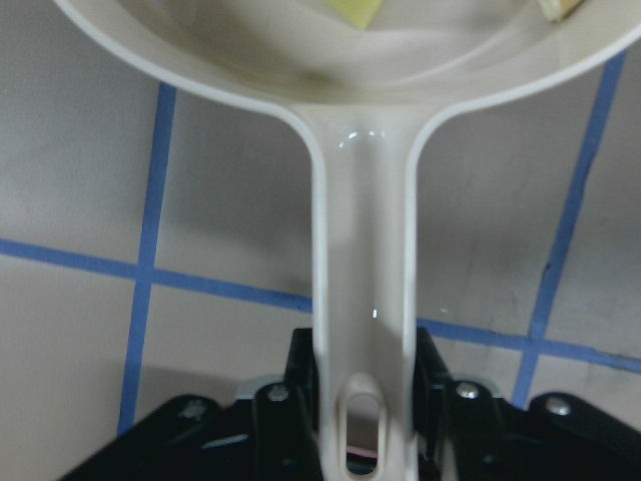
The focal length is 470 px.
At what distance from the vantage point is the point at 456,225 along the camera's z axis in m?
0.27

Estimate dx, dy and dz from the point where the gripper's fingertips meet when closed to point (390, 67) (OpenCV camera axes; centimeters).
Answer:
(1.3, -10.7, 2.6)

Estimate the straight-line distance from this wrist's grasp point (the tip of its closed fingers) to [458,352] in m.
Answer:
0.14

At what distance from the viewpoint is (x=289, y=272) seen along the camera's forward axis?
10.87 inches

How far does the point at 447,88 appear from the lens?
0.558ft

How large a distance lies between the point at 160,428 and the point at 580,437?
86 millimetres

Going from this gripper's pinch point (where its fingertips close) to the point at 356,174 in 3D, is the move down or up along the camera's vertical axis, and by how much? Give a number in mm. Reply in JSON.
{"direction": "up", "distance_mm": 58}

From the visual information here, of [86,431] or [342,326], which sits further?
[86,431]

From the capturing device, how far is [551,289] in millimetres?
276

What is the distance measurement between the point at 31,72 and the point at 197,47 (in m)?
0.14

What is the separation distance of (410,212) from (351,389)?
0.06 m

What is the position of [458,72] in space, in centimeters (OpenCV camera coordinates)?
(5.0, -6.4, 18.0)

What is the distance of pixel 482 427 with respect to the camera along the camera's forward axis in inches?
3.46

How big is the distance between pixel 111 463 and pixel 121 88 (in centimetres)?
22.7

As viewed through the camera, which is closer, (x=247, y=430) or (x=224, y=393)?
(x=247, y=430)

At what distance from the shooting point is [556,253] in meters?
0.27

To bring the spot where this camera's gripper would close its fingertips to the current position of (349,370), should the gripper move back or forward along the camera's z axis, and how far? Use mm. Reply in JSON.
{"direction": "back", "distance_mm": 18}

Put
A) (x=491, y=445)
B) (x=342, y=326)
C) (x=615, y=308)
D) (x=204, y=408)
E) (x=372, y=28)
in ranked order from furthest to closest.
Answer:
(x=615, y=308) → (x=372, y=28) → (x=342, y=326) → (x=204, y=408) → (x=491, y=445)

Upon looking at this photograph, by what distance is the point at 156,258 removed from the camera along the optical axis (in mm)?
276

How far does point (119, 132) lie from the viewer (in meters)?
0.26

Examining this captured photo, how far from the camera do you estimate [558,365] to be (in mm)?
285

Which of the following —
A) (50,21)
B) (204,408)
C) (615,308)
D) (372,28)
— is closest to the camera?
(204,408)

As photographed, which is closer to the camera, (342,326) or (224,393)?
(342,326)

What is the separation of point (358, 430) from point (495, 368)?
0.484 feet

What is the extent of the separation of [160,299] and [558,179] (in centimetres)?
24.1

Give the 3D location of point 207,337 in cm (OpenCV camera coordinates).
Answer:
(-7.3, 5.9, 28.3)

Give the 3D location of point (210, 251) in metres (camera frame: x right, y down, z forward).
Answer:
(-0.069, 0.007, 0.274)
